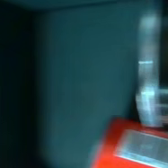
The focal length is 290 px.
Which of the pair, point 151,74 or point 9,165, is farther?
point 9,165

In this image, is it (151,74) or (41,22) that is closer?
(151,74)

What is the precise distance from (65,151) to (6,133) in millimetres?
52

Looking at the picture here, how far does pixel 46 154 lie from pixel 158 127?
100 mm

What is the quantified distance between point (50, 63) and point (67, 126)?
47 millimetres

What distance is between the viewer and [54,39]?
0.212 metres

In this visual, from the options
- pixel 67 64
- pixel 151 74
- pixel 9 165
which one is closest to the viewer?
pixel 151 74

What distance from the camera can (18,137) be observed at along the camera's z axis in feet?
0.636

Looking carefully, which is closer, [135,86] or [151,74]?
[151,74]

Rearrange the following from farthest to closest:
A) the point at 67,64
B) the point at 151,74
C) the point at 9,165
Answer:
the point at 67,64
the point at 9,165
the point at 151,74

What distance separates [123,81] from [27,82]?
0.066 metres

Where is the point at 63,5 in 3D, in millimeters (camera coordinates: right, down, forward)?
(-14, -51, 194)

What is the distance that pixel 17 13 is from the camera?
0.626 feet

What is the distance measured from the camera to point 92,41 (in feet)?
0.665

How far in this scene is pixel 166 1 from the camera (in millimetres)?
131

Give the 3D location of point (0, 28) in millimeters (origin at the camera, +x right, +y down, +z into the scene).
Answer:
(-51, -34, 173)

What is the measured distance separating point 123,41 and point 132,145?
0.077 meters

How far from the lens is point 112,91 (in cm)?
20.0

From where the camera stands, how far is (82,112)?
0.208m

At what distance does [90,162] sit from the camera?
0.208 metres

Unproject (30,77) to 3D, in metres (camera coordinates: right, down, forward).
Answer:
(-0.039, -0.005, 0.210)

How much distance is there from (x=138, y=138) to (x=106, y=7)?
0.307 feet

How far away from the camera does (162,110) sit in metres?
0.134
